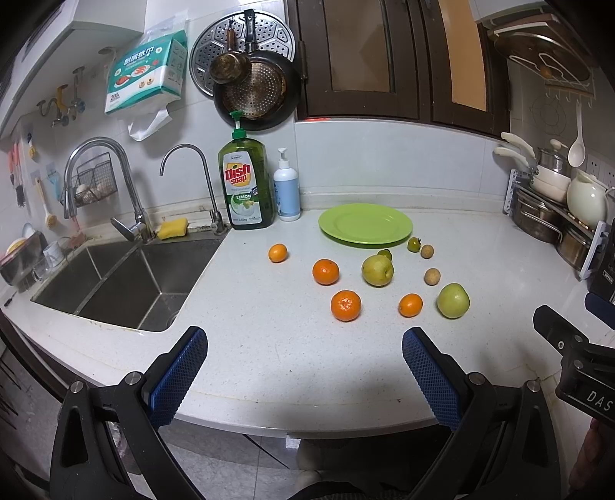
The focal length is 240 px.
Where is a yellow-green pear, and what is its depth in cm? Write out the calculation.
Pixel: (377, 270)
Edges: (377, 254), (377, 287)
Size in pixels = 287 - 254 = 33 px
Physical size ~ 5.2 cm
Depth = focal length * physical size / size in pixels = 240 * 5.2 / 33 = 37.8 cm
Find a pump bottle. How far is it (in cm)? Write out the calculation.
Pixel: (286, 188)
Edges: (273, 185), (298, 183)
Size in pixels = sqrt((298 - 273)**2 + (185 - 183)**2) = 25 px
Physical size ~ 6.1 cm
Depth = focal length * physical size / size in pixels = 240 * 6.1 / 25 = 58.6 cm
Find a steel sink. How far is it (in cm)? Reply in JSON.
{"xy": [115, 284], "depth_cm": 51.7}
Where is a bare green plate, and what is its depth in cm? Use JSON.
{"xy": [365, 224], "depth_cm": 55.2}
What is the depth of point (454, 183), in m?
0.601
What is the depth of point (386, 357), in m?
0.259
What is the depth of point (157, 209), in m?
0.691
